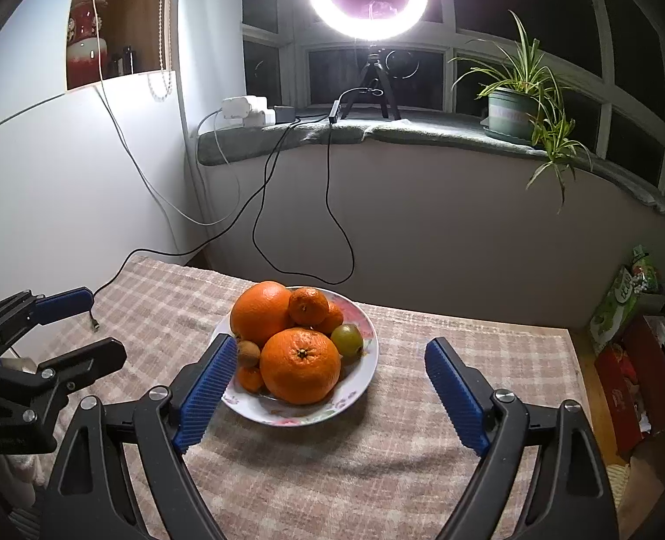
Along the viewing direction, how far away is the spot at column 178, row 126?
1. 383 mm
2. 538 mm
2.
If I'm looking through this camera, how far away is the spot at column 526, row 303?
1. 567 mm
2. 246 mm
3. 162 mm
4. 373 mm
1.
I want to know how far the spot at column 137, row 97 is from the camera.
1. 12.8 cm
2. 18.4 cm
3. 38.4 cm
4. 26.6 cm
3.
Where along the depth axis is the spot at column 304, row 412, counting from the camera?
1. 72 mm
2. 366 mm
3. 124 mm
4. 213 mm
4.
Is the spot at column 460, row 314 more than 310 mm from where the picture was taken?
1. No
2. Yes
2.
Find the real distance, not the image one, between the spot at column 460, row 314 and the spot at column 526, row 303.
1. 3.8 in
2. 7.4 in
2.
